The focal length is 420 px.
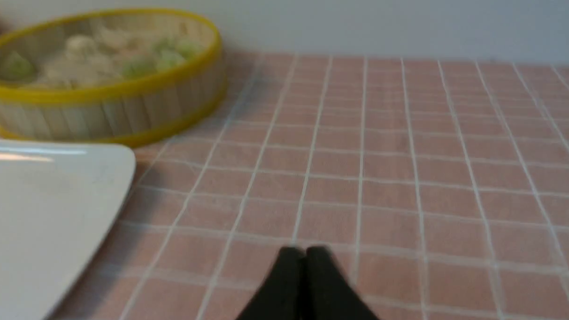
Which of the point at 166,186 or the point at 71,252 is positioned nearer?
the point at 71,252

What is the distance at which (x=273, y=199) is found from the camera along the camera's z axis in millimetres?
355

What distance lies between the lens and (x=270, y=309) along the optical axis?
8.3 cm

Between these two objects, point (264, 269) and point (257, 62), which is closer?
point (264, 269)

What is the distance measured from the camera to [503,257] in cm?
29.7

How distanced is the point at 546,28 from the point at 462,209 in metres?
0.361

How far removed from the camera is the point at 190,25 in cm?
56.3

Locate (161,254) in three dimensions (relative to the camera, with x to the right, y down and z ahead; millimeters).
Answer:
(-89, 68, 309)

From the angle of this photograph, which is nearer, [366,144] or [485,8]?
[366,144]

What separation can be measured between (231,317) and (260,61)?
0.412 m

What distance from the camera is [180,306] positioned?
0.272m

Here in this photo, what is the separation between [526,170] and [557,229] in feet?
0.251

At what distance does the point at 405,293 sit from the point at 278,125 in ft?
0.770

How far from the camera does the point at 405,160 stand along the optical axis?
1.306 feet

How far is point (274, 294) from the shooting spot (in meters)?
0.088

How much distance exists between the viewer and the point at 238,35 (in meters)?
0.632

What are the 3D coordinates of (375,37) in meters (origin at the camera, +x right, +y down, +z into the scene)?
(0.127, -0.172, 0.601)
